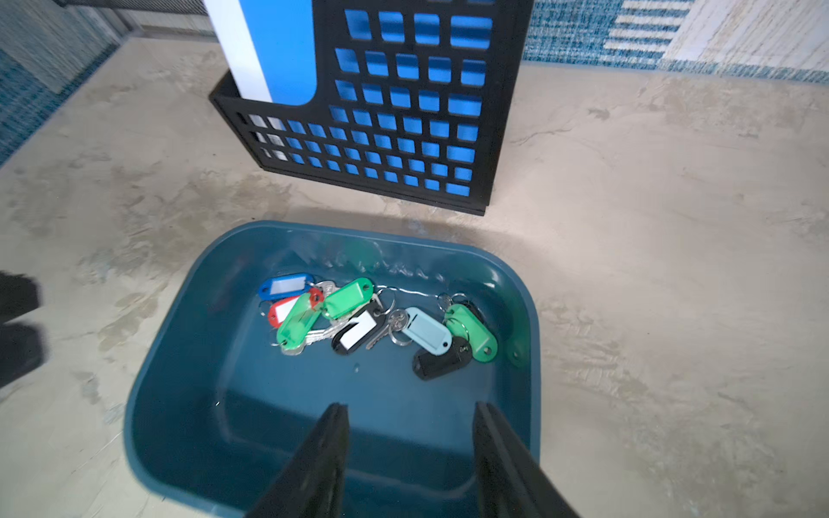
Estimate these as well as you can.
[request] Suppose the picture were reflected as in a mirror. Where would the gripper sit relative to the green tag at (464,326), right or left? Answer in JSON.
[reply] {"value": "right"}
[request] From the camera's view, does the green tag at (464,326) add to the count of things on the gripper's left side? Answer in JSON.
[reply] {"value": "no"}
